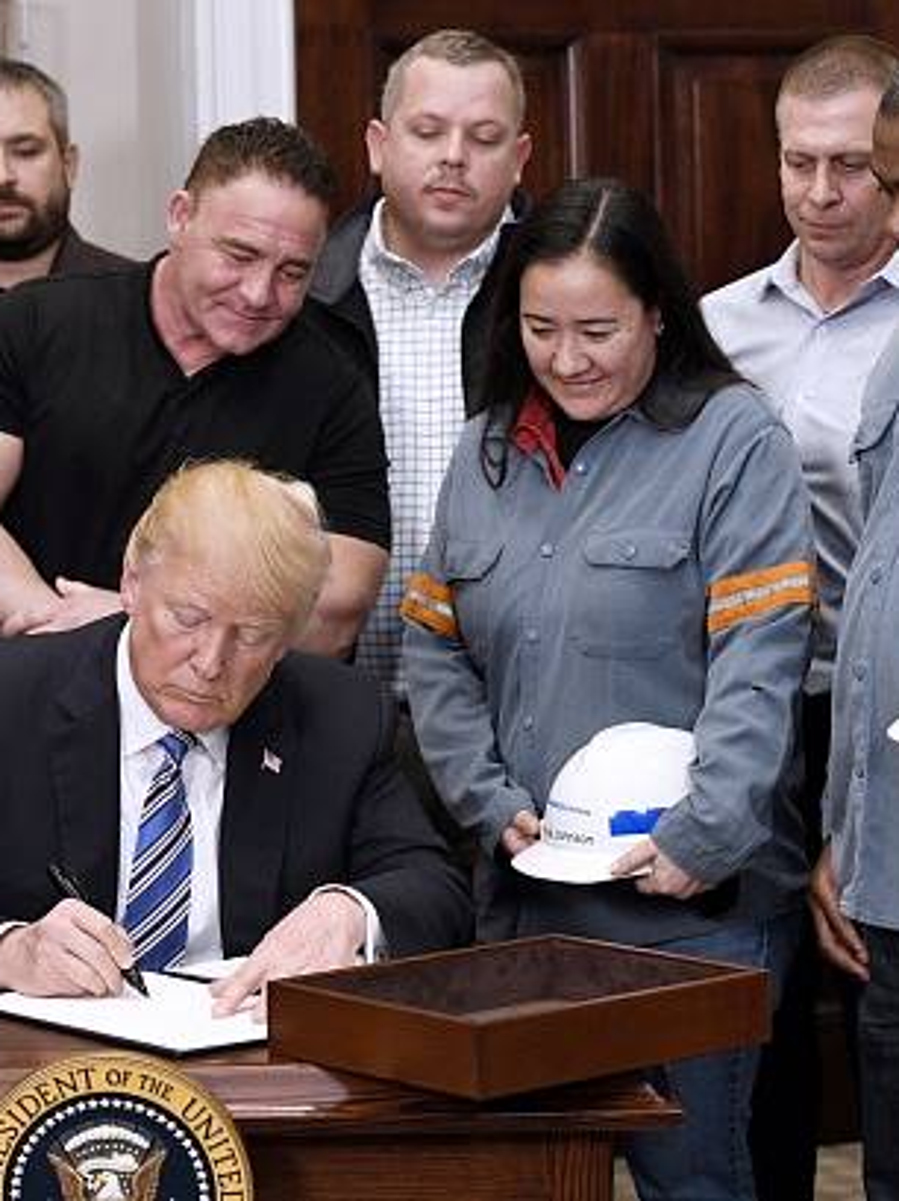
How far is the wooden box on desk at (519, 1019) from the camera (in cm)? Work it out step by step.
Endpoints: (276, 1057), (765, 975)
Physical span ≈ 37.5 cm
Span in the image = √((765 − 276)² + (1057 − 975)²) = 496 px
Focal length ≈ 2640 px
Depth = focal length × physical span / span in the image = 2640 × 37.5 / 496 = 199.6 cm
